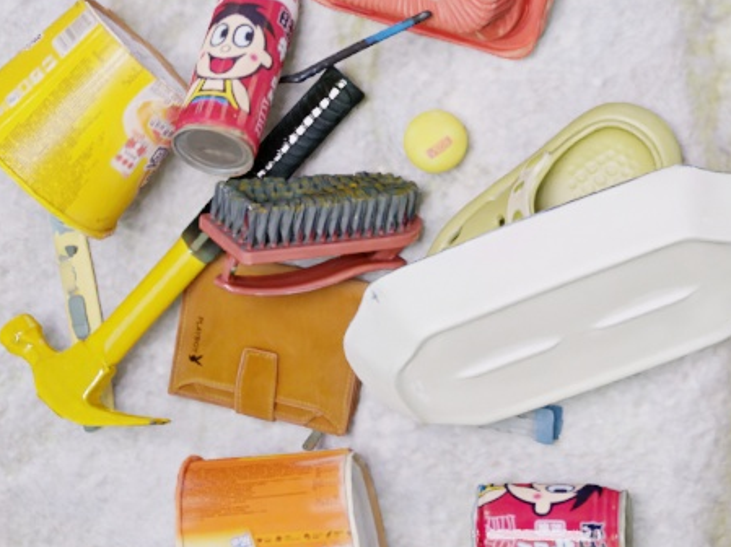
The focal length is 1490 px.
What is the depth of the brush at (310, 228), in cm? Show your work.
Edges: (199, 236), (422, 228)
Physical size parallel to the image plane ≈ 14.1 cm
Apparent size = √((422 - 199)² + (236 - 228)²) = 223 px
Distance from the camera = focal length × physical size / apparent size = 1490 × 14.1 / 223 = 94.2 cm
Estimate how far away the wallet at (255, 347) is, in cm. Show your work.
Edges: (173, 355), (360, 383)
Physical size parallel to the image plane ≈ 12.8 cm
Apparent size = √((360 - 173)² + (383 - 355)²) = 189 px
Distance from the camera = focal length × physical size / apparent size = 1490 × 12.8 / 189 = 100.9 cm
